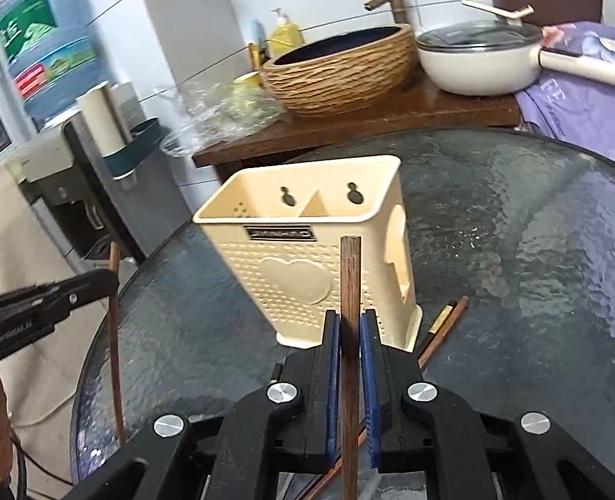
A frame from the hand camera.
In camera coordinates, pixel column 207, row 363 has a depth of 36.7 cm.
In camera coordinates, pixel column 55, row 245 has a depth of 99.8 cm.
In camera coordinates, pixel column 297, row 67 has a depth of 71.1 cm.
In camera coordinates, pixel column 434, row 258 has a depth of 37.5 cm.
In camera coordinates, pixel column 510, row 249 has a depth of 34.2 cm.
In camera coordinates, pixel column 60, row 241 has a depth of 100.7 cm.
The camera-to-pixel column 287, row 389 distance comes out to 8.1 cm.
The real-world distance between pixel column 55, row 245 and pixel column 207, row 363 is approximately 96.6 cm.
